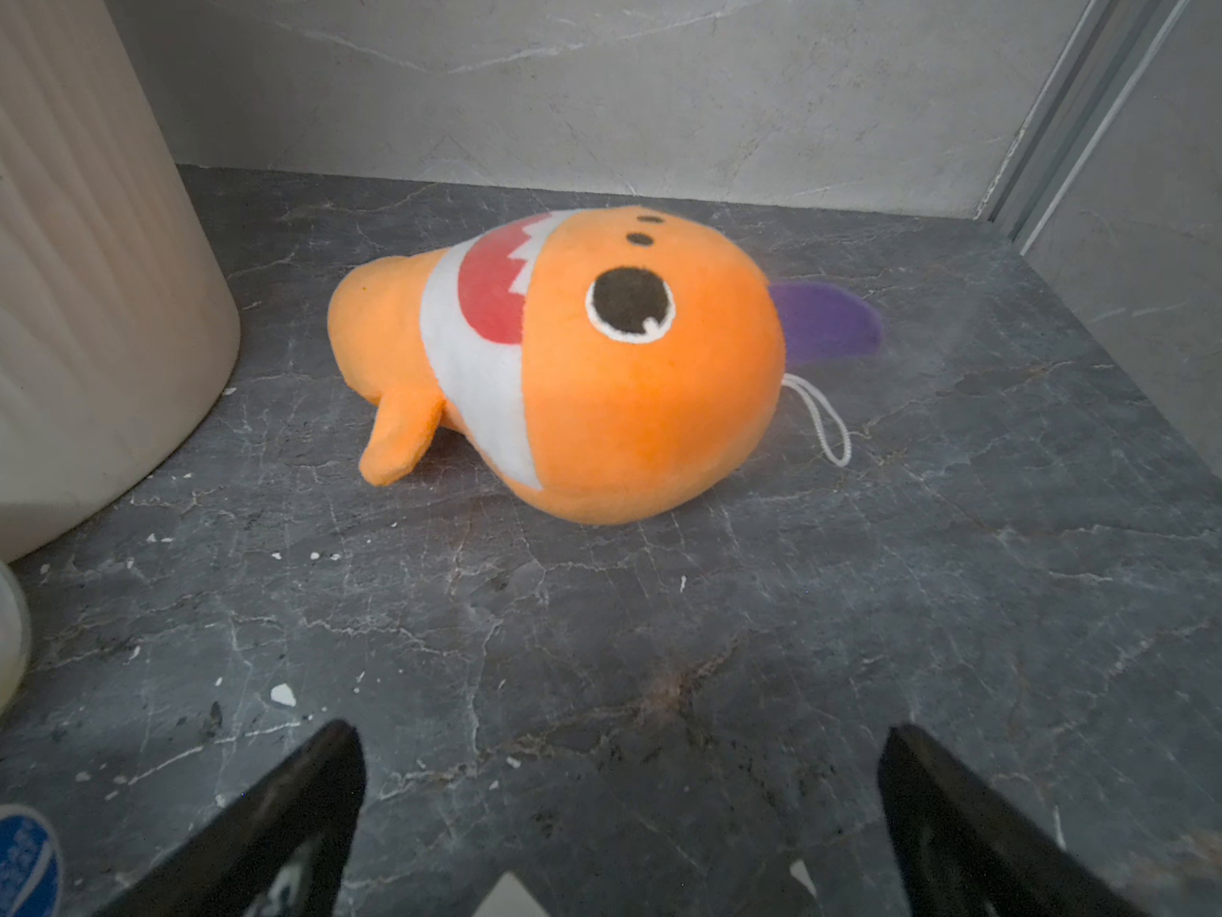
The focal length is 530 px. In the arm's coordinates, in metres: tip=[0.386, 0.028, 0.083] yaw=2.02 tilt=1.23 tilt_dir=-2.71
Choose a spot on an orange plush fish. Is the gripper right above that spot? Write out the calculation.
Orange plush fish: pixel (581, 337)
Spot straight below the gripper: (599, 832)
Error right in the image ≈ -0.011 m
Error up in the image ≈ 0.090 m
Image right, in the arm's axes = (cos(yaw), sin(yaw)) = (cos(2.02), sin(2.02)) = (-0.434, 0.901)
Image up, in the arm's axes = (-sin(yaw), cos(yaw)) = (-0.901, -0.434)
Move = error right * image right + error up * image up = -0.011 * (-0.434, 0.901) + 0.090 * (-0.901, -0.434) = (-0.076, -0.049) m
Goal = tip + move = (0.386, 0.028) + (-0.076, -0.049) = (0.310, -0.021) m
Length of the move = sqrt((-0.076)^2 + (-0.049)^2) = 0.090 m
Lined up (within 0.02 m)? 0.090 >= 0.02, so no
